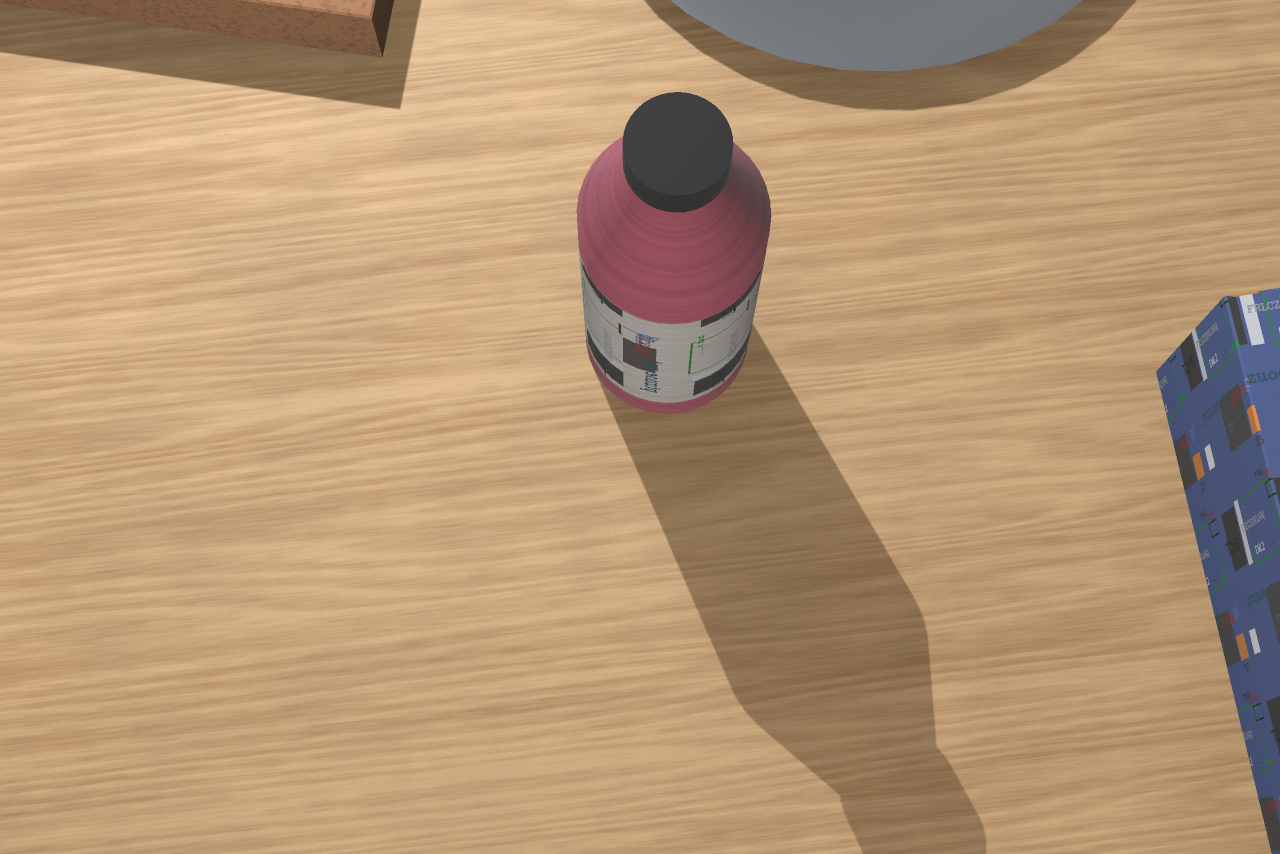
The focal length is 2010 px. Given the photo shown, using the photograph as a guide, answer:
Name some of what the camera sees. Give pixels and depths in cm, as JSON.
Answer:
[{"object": "bottle", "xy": [671, 255], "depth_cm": 57.0}]

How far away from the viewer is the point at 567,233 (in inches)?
28.37

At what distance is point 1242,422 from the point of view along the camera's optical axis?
0.63 meters

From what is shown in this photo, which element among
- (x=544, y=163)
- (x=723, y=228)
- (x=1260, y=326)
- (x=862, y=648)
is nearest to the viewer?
(x=723, y=228)

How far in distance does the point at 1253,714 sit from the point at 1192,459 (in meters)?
0.09

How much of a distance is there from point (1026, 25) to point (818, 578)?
21.6cm

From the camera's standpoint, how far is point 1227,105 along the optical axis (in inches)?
28.90

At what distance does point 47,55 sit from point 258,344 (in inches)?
5.45

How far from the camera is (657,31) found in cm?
74.1

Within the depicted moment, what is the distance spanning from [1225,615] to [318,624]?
0.31m

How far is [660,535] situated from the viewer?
0.69m

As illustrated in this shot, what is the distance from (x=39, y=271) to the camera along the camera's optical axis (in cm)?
71.6

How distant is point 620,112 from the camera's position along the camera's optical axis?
2.404 ft

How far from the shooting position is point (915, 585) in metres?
0.69

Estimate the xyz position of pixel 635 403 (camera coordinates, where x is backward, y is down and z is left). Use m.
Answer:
(-0.699, -0.008, 0.002)

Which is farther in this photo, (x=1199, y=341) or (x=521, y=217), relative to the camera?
(x=521, y=217)

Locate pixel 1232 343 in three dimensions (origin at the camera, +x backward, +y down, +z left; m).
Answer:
(-0.625, -0.026, -0.185)

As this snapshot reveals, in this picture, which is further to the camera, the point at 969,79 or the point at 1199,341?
the point at 969,79
